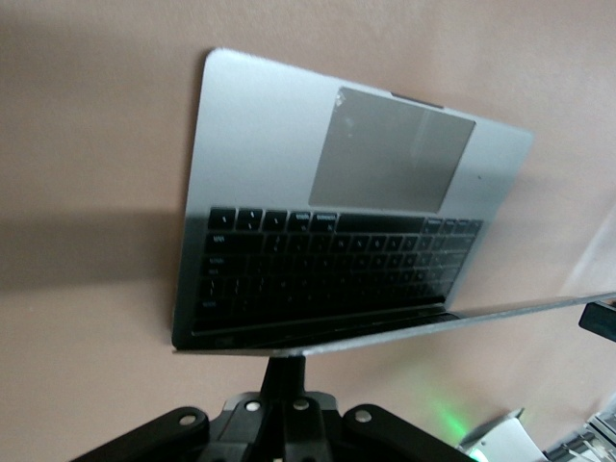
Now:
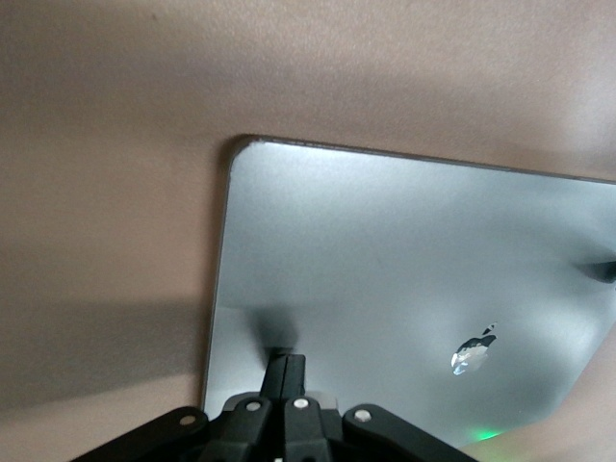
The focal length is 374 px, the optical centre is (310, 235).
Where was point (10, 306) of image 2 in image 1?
[59, 148]
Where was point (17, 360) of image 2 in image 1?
[59, 191]
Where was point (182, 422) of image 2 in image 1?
on the gripper
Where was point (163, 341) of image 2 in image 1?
[154, 193]
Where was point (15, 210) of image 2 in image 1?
[69, 80]
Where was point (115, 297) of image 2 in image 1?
[124, 153]
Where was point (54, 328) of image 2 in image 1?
[84, 170]
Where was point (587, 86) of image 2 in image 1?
[444, 42]
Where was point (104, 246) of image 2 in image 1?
[120, 114]
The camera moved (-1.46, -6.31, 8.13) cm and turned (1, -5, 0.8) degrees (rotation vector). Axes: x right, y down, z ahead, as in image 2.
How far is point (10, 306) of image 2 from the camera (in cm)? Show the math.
In image 1: (59, 148)
Lens distortion: small
Corrected for the turn = (59, 148) rotated by (-1, 5, -0.8) degrees = (104, 162)
Parallax in y = 162 − 306 = -144 px
Pixels from centre = 162 − 235 = -73 px
Depth = (focal length × move down − pixels from centre × move ahead) / parallax = (374 × (-6.31) − (-73) × 8.13) / (-144) = (-2359.94 − (-593.49)) / (-144) = -1766.45 / (-144) = 12.3 cm
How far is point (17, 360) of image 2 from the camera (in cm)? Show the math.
In image 1: (59, 191)
Lens distortion: small
Corrected for the turn = (59, 191) rotated by (-1, 5, -0.8) degrees = (104, 203)
Parallax in y = 203 − 360 = -157 px
Pixels from centre = 203 − 235 = -32 px
Depth = (focal length × move down − pixels from centre × move ahead) / parallax = (374 × (-6.31) − (-32) × 8.13) / (-157) = (-2359.94 − (-260.16)) / (-157) = -2099.78 / (-157) = 13.4 cm
